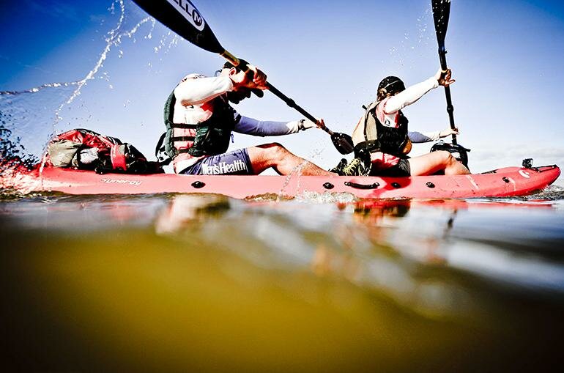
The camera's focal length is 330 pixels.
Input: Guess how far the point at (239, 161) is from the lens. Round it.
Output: 2.28 m.
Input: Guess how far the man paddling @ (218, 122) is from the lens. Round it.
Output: 2.33 m.
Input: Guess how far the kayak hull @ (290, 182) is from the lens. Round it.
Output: 2.23 m.
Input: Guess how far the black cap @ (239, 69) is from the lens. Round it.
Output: 2.28 m.
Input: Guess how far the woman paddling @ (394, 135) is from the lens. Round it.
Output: 2.51 m.
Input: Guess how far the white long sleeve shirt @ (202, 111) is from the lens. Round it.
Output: 2.27 m.
